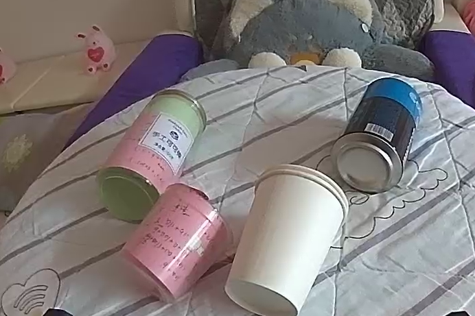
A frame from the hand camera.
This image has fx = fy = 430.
When shrinking the frame from the right edge only, which survives the crop longest, the pink can at (177,251) or the grey plush cat?
the pink can
A caption banner slides in from one edge of the photo. From which edge, top or bottom, must it come to cover the blue can at (378,136) before the grey plush cat?
bottom
To stack the pink can at (177,251) on top of the blue can at (378,136), which way across the picture must the pink can at (177,251) be moved, left or right?
right
When pixel columns are numbered from the right, which object has the smaller column index, the white paper cup or the blue can at (378,136)?
the blue can
Which of the blue can at (378,136) or the pink can at (177,251) has the larger y coordinate if y increases downward in the image?
the pink can
